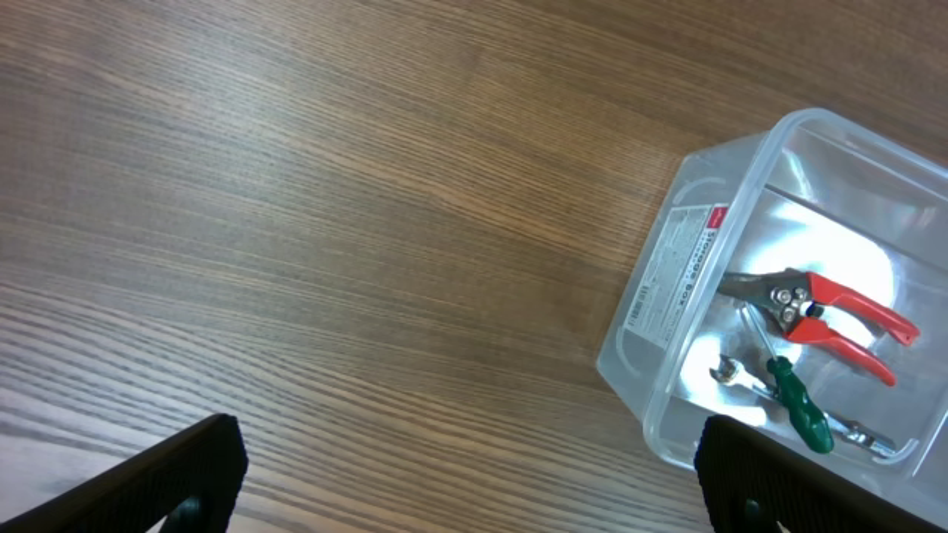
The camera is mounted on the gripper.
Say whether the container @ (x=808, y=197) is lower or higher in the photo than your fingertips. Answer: higher
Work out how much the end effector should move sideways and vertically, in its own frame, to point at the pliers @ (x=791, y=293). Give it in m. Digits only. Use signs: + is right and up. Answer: (0.220, -0.090)
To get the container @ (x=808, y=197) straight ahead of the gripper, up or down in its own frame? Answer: down
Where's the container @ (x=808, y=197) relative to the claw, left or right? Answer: right
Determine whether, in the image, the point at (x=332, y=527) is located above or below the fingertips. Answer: below
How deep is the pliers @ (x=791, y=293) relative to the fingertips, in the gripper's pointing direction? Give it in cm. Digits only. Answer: 21.9
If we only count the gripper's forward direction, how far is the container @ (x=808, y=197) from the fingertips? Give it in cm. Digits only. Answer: 25.3
